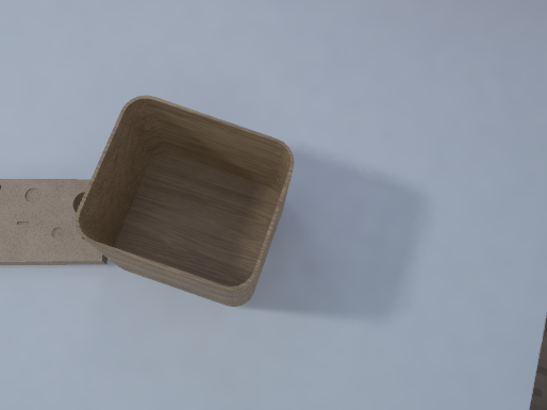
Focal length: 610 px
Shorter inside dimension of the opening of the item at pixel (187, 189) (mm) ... 197 millimeters
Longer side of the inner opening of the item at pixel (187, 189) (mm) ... 225 millimeters
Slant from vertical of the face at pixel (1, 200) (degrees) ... 90°
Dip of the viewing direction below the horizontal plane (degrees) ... 75°
